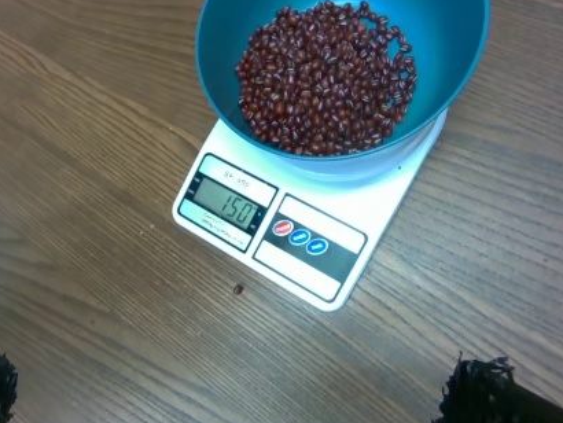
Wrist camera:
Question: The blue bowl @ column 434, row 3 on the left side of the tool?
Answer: no

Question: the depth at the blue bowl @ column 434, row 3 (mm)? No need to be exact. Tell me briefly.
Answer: It's about 284 mm away.

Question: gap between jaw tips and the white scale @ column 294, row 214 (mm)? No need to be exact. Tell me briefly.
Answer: Roughly 242 mm.

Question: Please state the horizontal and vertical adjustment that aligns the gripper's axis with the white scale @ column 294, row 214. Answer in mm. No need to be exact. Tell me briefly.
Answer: Go 43 mm right and 62 mm down.

